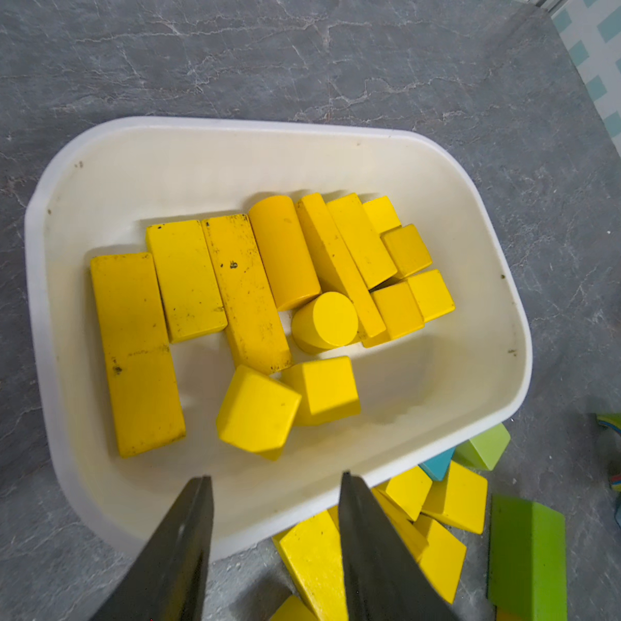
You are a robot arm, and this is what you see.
**In the wrist image, what vertical offset does the tub located at (255, 139) have from the end effector's pointing axis? Roughly is fine.**
78 millimeters up

**how far till the fingertips are even with the tub located at (255, 139)
Roughly is fine.**
around 125 millimeters

